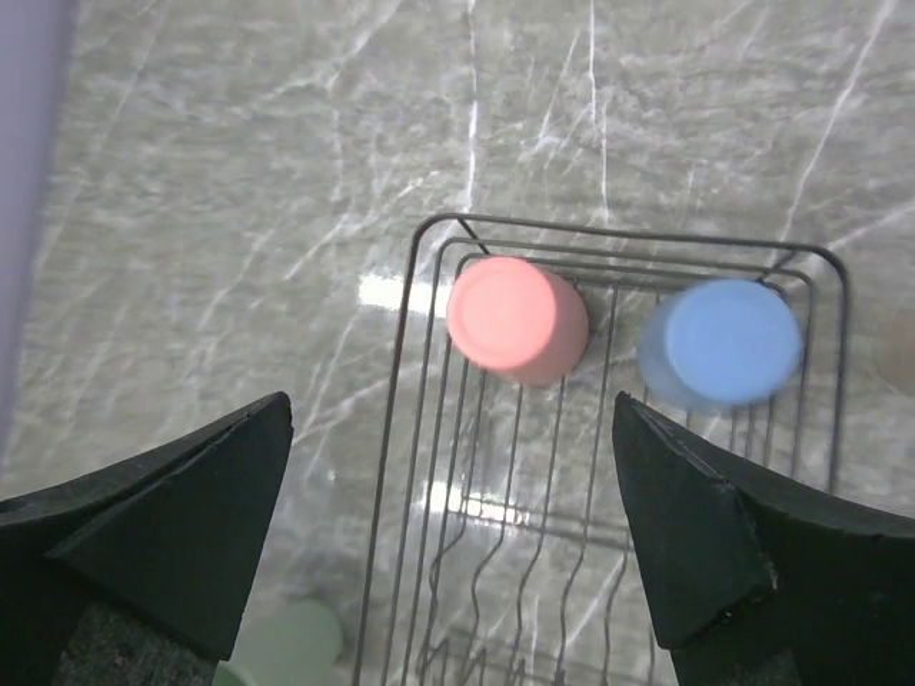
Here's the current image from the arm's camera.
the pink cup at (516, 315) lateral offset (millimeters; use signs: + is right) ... +30
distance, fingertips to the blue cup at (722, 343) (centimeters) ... 17.6
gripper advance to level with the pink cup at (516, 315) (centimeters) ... 11.9
